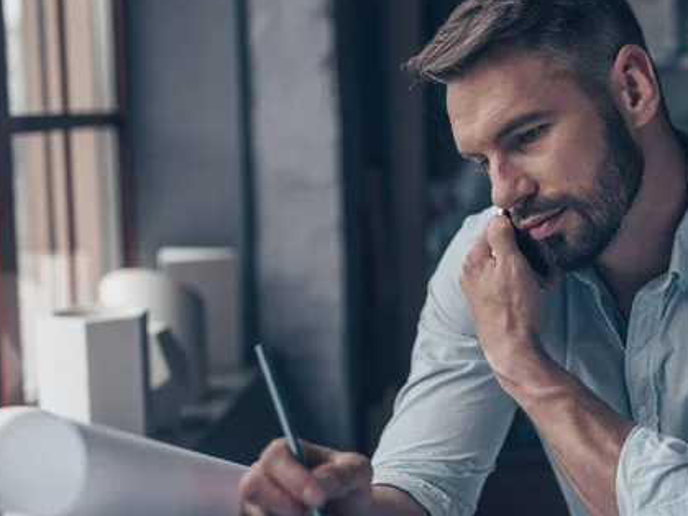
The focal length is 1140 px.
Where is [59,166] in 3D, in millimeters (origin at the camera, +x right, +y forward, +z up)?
(-502, 2038, 161)

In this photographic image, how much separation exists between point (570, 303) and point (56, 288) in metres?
0.99

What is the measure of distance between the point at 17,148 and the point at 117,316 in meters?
0.43

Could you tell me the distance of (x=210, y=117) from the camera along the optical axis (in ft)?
7.76

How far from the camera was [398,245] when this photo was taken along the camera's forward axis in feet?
8.65

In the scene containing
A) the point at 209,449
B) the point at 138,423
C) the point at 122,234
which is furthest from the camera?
the point at 122,234

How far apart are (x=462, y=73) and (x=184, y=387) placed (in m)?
0.84

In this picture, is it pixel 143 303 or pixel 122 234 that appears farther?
pixel 122 234

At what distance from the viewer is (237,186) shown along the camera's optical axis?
93.8 inches

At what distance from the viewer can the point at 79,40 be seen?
2163 millimetres

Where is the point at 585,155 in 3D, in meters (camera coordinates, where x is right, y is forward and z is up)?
(0.27, 1.27, 0.12)

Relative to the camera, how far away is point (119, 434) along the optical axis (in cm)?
81

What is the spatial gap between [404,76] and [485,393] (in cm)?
131

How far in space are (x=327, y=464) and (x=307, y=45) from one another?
1.49 metres

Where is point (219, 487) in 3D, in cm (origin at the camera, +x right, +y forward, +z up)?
(-10, 89, -18)

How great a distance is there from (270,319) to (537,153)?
1263 millimetres

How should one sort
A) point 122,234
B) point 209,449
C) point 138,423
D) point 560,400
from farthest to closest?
point 122,234 > point 209,449 > point 138,423 > point 560,400

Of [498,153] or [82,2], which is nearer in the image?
[498,153]

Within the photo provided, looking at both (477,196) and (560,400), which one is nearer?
(560,400)

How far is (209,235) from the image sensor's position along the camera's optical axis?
239 centimetres

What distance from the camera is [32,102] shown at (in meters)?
1.92

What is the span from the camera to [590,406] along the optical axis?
1144 mm

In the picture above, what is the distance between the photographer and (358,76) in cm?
255
